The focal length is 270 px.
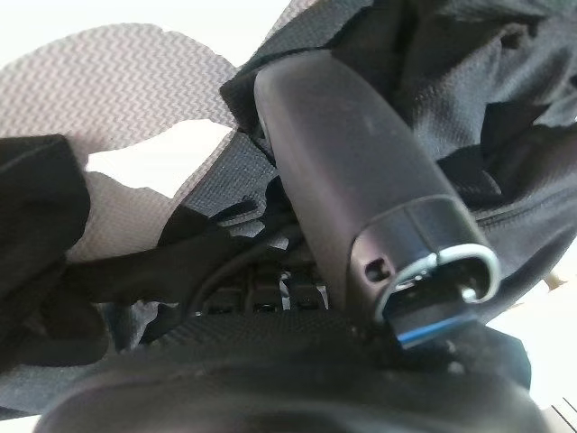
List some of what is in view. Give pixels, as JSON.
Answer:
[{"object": "black cloth", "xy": [451, 81]}]

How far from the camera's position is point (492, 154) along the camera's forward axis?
126 millimetres

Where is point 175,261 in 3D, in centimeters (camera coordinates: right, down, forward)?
(-5.0, 2.2, 12.5)

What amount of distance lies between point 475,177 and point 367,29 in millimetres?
76

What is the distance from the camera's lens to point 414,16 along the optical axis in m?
0.104

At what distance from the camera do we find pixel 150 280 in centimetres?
12.5

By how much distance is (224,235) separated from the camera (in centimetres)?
12.4

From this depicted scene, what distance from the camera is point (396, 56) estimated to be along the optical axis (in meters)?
0.104

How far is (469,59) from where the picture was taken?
0.096 metres

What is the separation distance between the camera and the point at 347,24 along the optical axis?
4.03 inches

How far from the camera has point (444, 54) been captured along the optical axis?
0.098 metres

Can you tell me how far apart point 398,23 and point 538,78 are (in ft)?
0.216

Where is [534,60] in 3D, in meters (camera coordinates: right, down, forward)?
(0.101, -0.062, 0.112)
